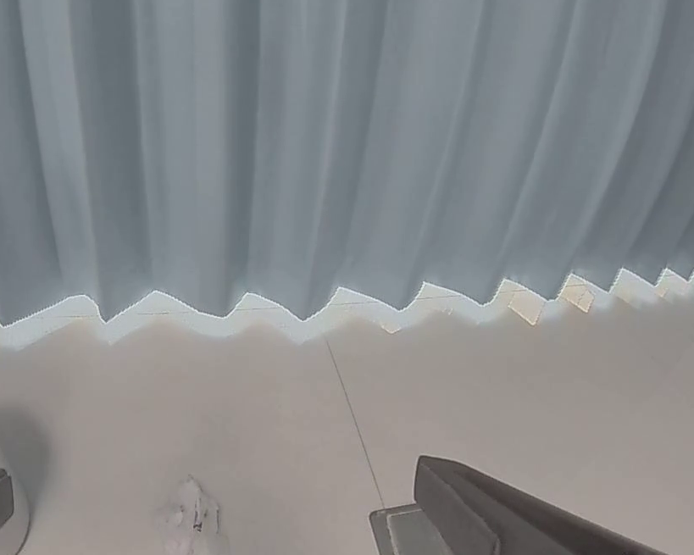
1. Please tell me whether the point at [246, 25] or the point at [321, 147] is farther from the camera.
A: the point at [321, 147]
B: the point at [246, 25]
A
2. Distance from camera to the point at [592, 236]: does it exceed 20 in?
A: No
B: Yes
B
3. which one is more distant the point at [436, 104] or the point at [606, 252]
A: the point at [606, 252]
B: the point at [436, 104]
A
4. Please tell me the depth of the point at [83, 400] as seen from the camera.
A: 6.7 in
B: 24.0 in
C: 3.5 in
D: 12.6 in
B
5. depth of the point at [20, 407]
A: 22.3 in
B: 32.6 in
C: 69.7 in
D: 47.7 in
A
